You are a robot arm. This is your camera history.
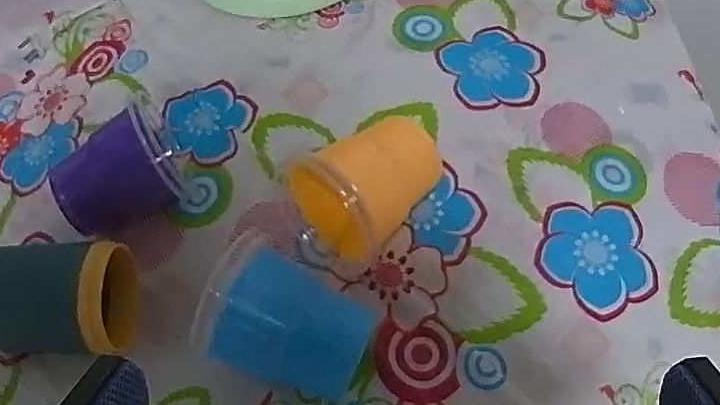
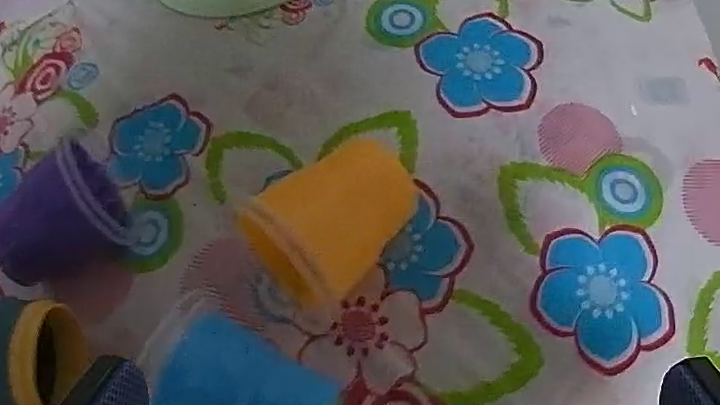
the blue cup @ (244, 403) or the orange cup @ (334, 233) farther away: The orange cup.
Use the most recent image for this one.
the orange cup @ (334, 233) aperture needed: 0.061 metres.
